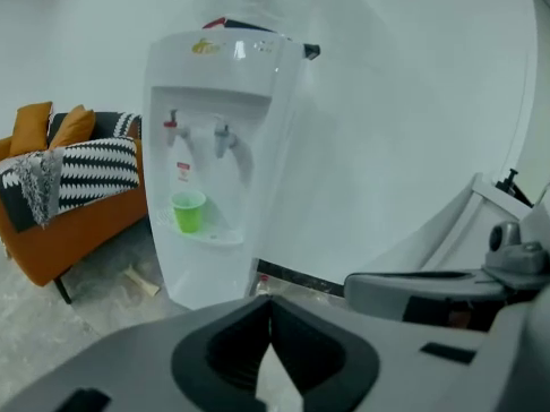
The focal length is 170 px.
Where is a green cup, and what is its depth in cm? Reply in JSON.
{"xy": [188, 223], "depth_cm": 33.9}
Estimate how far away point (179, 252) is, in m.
0.444
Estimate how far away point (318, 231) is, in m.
0.673
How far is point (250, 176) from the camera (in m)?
0.327
